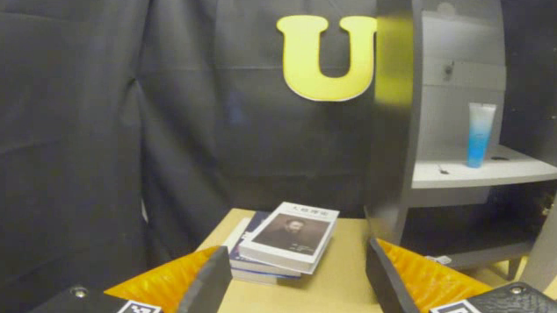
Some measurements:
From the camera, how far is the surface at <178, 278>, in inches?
4.7 in or so.
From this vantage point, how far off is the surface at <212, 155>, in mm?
996 mm from the camera.
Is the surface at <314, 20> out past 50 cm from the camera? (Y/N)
Y
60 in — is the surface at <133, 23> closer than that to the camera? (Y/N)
Y
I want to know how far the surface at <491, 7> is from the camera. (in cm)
Close to 51.7 cm.
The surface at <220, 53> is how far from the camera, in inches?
The surface at <220, 53> sits about 35.3 in away.
